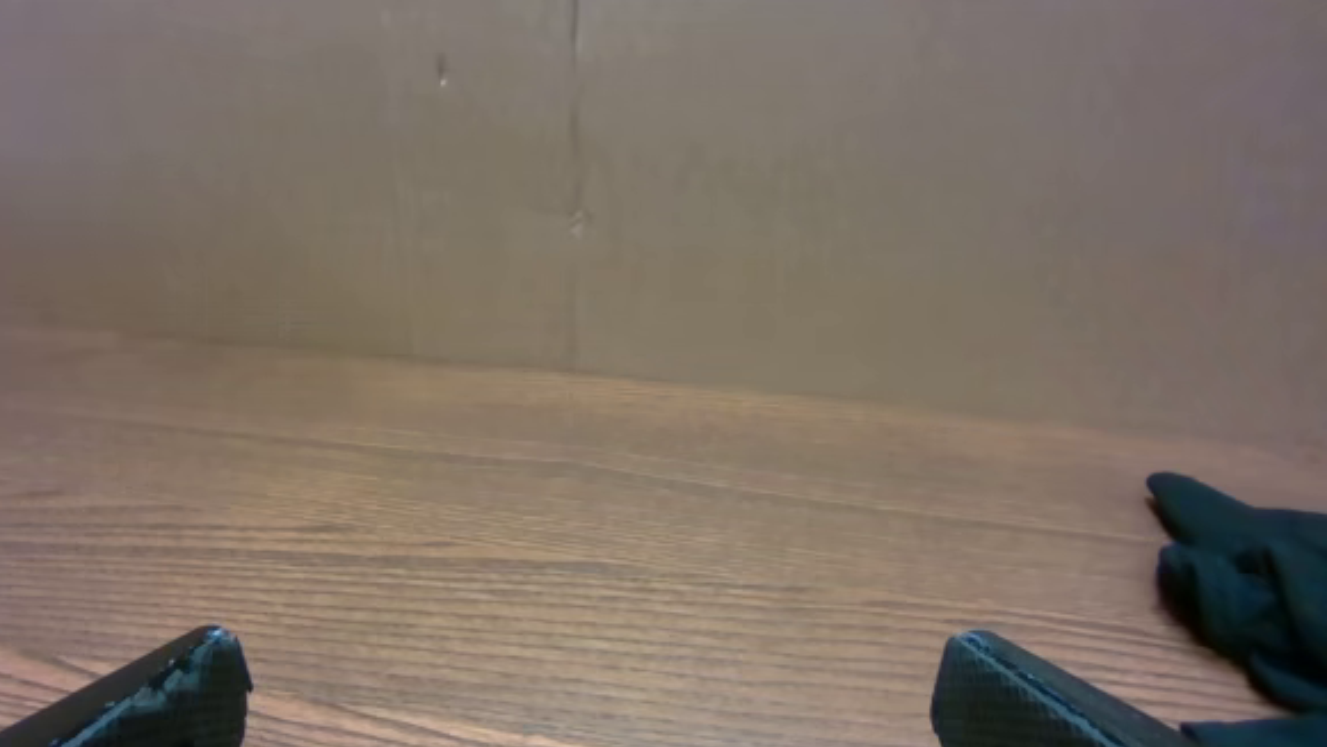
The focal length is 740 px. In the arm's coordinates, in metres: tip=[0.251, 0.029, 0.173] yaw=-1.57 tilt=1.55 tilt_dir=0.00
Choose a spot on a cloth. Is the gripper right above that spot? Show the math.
Cloth: pixel (1243, 560)
Going straight down, the gripper lands: below the image
Error right in the image ≈ 0.321 m
Error up in the image ≈ 0.221 m
Image right, in the arm's axes = (cos(yaw), sin(yaw)) = (cos(-1.57), sin(-1.57)) = (0.001, -1.000)
Image up, in the arm's axes = (-sin(yaw), cos(yaw)) = (1.000, 0.001)
Move = error right × image right + error up × image up = 0.321 × (0.001, -1.000) + 0.221 × (1.000, 0.001) = (0.221, -0.321) m
Goal = tip + move = (0.251, 0.029) + (0.221, -0.321) = (0.472, -0.292) m
Length of the move = √(0.221² + (-0.321)²) = 0.390 m
Lined up (within 0.02 m)? 0.390 ≥ 0.02, so no
